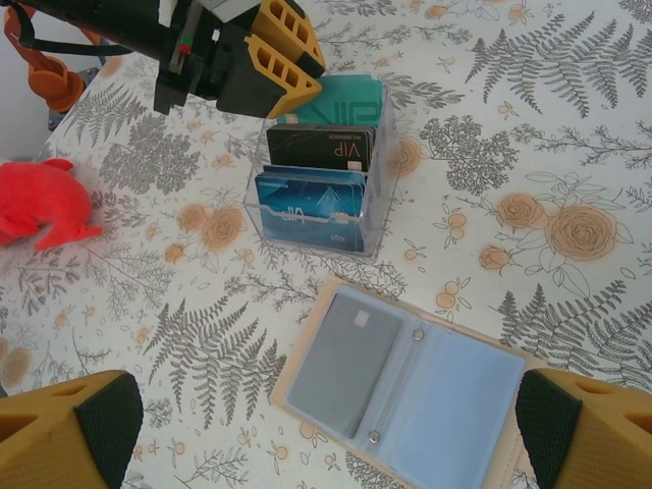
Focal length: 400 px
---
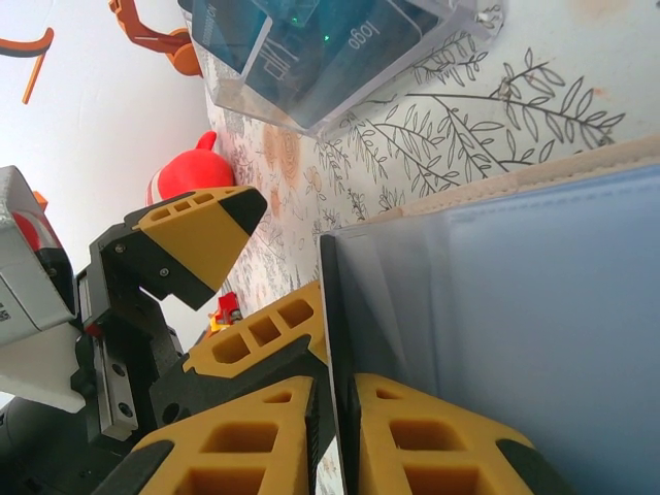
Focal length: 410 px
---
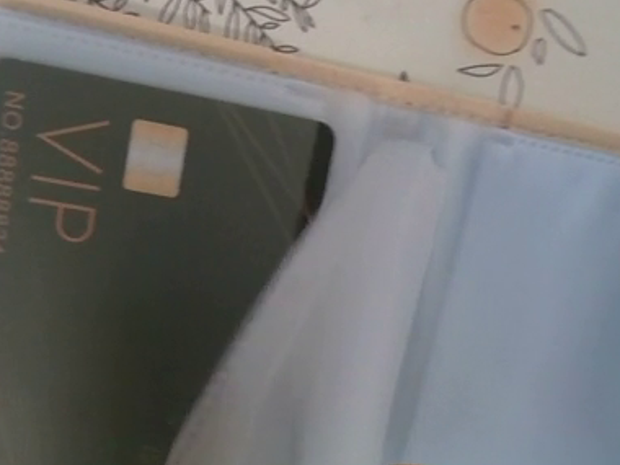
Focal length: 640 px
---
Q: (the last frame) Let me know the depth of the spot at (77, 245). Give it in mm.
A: Approximately 100 mm
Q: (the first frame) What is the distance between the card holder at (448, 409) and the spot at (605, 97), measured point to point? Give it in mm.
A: Approximately 251 mm
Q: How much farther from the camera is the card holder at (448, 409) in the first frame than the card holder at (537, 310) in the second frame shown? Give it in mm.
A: 176 mm
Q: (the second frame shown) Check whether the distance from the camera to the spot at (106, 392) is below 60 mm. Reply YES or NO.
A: NO
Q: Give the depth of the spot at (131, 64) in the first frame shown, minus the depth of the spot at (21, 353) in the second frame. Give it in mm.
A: 424 mm
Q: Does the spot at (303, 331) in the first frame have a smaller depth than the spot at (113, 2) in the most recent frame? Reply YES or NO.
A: NO
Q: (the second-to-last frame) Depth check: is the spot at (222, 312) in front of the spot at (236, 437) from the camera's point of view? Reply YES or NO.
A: NO
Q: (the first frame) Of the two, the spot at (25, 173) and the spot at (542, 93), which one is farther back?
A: The spot at (25, 173)
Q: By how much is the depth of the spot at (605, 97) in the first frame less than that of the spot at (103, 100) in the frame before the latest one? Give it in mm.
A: 272 mm
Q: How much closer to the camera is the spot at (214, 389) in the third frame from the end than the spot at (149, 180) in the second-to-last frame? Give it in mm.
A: 301 mm
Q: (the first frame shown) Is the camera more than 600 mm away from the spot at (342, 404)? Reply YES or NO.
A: NO
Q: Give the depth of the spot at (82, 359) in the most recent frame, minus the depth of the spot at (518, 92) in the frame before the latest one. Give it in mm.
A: 21 mm
